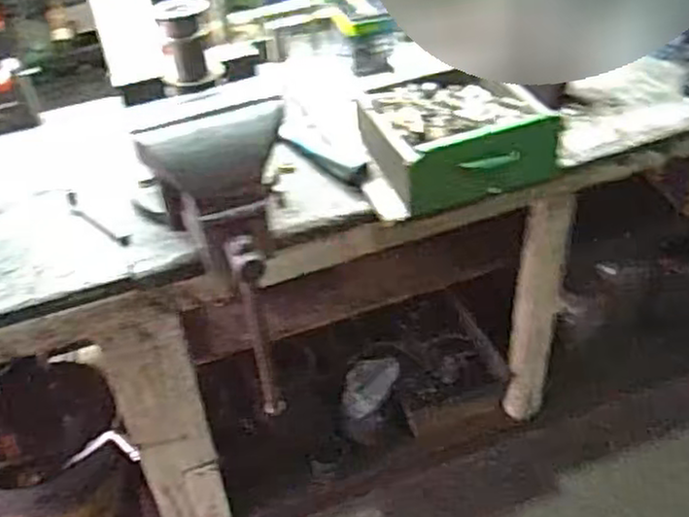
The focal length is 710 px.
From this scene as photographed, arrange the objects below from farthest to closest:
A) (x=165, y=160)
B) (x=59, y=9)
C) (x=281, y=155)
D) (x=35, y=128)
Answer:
(x=59, y=9), (x=35, y=128), (x=281, y=155), (x=165, y=160)

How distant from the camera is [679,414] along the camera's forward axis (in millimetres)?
1719

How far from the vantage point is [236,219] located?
3.059 feet

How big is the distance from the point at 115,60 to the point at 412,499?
1.25 metres

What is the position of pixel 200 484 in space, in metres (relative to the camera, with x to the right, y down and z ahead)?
(-0.299, 0.470, 1.458)

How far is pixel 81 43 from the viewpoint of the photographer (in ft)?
6.38

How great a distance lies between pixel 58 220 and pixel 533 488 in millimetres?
1201

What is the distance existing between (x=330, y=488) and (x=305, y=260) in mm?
724

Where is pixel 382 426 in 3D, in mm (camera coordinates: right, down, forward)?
(92, 409, 1733)

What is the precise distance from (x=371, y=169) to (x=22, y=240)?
602 millimetres

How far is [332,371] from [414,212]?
2.275 ft

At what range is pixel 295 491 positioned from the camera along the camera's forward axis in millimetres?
1659

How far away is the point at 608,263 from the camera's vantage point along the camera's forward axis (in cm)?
199.9

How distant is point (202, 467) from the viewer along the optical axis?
1432 millimetres

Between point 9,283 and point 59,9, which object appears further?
point 59,9

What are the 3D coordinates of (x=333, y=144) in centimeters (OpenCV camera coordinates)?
(-2.0, -20.6, 127.7)

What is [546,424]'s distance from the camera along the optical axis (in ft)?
5.66

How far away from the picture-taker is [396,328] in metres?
1.73

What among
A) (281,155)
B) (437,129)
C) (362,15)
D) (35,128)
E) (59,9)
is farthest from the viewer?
(59,9)

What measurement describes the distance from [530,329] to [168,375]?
2.706 feet

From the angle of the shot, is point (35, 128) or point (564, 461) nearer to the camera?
point (35, 128)

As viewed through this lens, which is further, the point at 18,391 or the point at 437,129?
the point at 18,391

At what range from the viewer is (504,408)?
1760mm
